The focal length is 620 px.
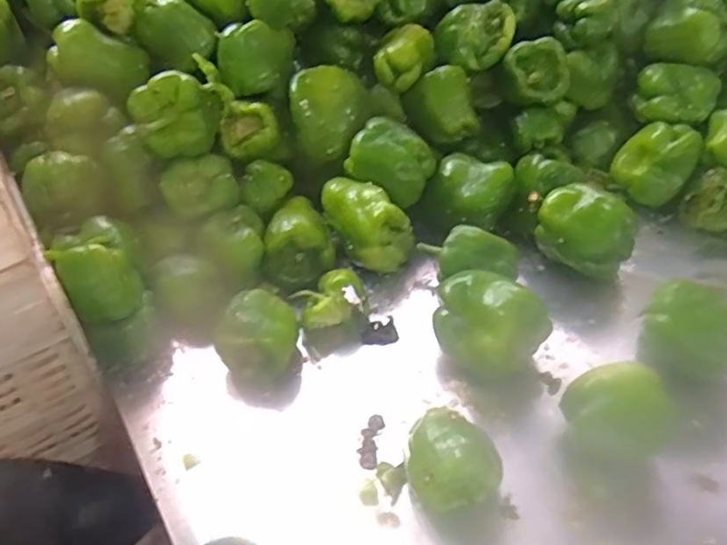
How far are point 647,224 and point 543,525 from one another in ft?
1.421

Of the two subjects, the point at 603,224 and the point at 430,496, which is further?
the point at 603,224

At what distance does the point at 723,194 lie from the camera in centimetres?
73.2

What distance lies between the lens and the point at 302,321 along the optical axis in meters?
0.641

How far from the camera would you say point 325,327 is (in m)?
0.647

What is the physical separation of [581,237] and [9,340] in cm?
56.7

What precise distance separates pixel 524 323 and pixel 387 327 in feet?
0.487

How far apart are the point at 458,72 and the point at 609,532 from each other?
51.2cm

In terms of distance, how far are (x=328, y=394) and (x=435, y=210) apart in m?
0.271

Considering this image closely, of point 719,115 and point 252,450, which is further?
point 719,115

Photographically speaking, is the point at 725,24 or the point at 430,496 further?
the point at 725,24

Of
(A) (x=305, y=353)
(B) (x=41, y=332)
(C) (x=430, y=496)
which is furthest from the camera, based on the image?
(A) (x=305, y=353)

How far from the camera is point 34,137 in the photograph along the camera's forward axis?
686mm

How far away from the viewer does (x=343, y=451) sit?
0.559m

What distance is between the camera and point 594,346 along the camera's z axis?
65.4cm

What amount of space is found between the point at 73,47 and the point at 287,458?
0.483 metres

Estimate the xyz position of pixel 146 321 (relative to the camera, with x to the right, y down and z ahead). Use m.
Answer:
(-0.211, 0.048, 0.605)

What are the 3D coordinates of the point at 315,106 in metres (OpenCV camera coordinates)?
(-0.055, -0.189, 0.708)

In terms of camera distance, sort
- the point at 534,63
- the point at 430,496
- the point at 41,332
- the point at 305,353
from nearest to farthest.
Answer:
the point at 430,496
the point at 41,332
the point at 305,353
the point at 534,63

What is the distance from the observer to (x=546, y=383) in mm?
600

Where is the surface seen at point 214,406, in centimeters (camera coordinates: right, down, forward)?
(-14.2, 12.8, 59.1)

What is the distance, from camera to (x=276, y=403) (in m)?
0.602

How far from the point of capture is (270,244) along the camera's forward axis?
664 millimetres
